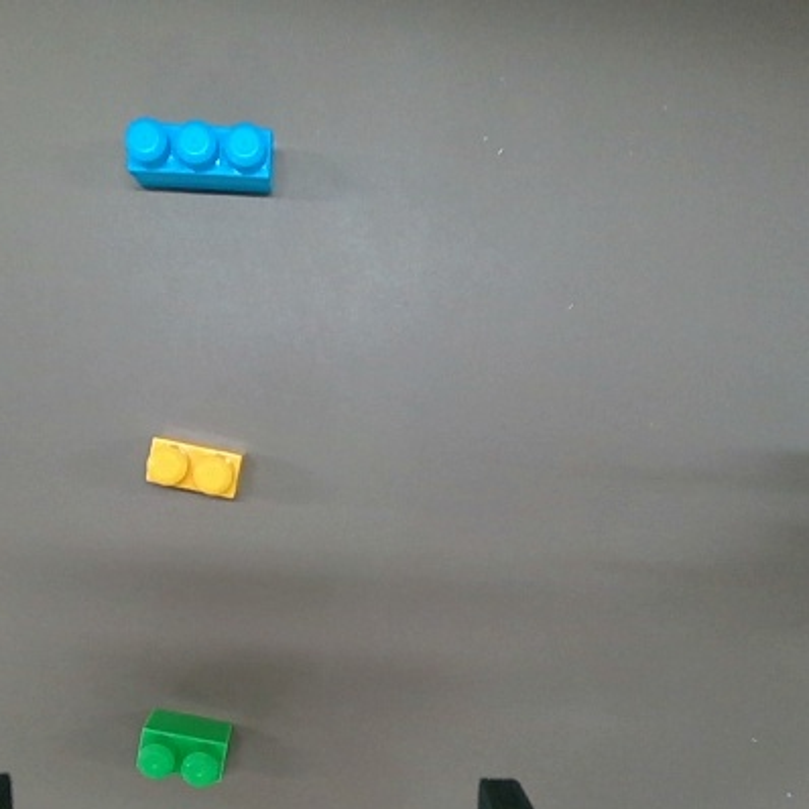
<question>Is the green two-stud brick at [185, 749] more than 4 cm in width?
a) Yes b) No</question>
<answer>a</answer>
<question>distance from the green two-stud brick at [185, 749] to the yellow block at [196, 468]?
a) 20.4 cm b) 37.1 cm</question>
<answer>a</answer>
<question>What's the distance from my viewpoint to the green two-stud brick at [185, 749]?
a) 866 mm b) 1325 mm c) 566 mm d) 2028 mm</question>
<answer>c</answer>
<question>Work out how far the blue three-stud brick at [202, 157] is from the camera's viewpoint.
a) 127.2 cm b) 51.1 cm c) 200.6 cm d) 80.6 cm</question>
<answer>b</answer>
